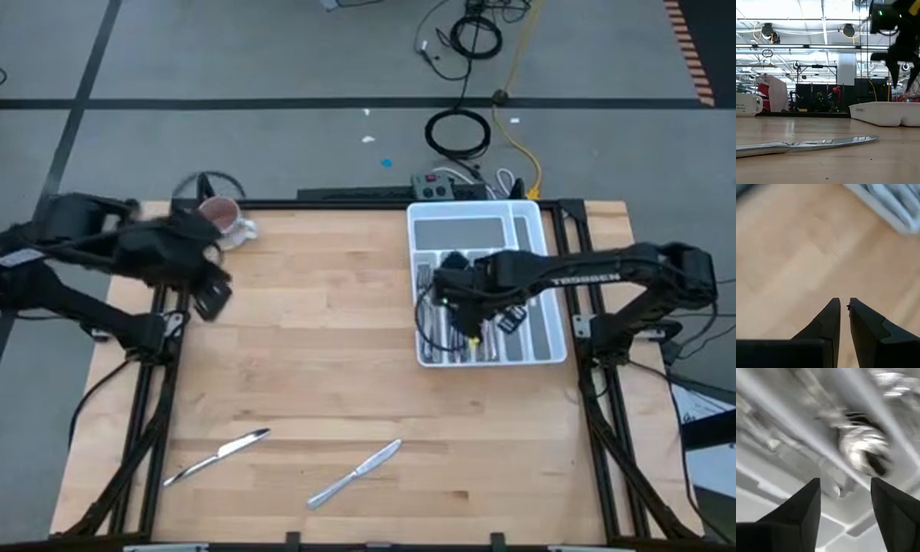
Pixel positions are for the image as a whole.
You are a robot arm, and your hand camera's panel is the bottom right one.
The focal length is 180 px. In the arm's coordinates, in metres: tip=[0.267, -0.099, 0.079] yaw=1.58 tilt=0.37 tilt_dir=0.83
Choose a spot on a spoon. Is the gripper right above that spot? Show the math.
Spoon: pixel (862, 446)
Going straight down, the gripper lands at: (820, 437)
Error right in the picture ~ 0.038 m
Error up in the picture ~ -0.009 m
Picture right, in the arm's axes = (cos(yaw), sin(yaw)) = (cos(1.58), sin(1.58)) = (-0.009, 1.000)
Picture up, in the arm's axes = (-sin(yaw), cos(yaw)) = (-1.000, -0.009)
Move = error right * picture right + error up * picture up = 0.038 * (-0.009, 1.000) + (-0.009) * (-1.000, -0.009) = (0.009, 0.038) m
New position = tip + move = (0.267, -0.099) + (0.009, 0.038) = (0.276, -0.061) m
Distance to move = sqrt(0.009**2 + 0.038**2) = 0.039 m
Lined up (within 0.02 m)? 0.039 >= 0.02, so no
